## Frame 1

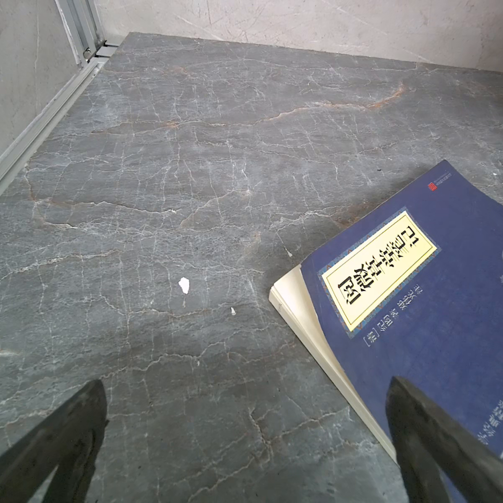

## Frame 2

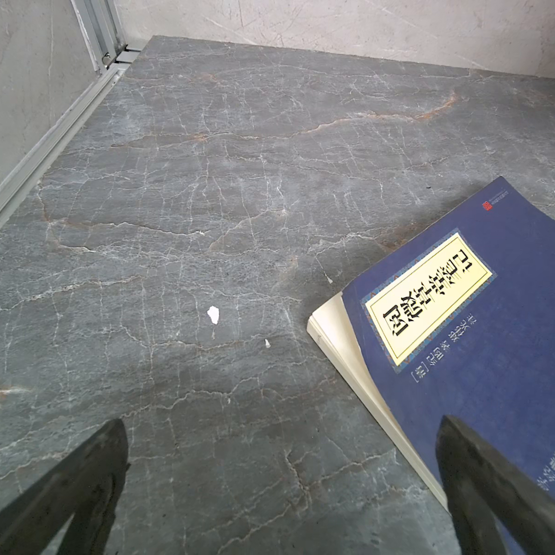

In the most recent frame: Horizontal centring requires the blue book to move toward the left.
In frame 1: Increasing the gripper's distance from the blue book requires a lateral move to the left.
